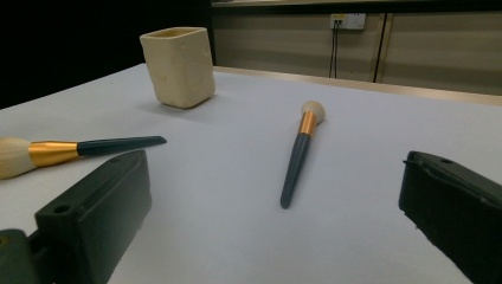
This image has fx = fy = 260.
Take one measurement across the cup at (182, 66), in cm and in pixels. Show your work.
Actual span ~ 9.6 cm
Endpoints: (150, 75), (210, 59)
Span in the image = sqrt((210 - 150)**2 + (75 - 59)**2) = 62 px
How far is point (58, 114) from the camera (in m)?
0.429
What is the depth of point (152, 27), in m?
1.018
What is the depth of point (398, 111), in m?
0.345
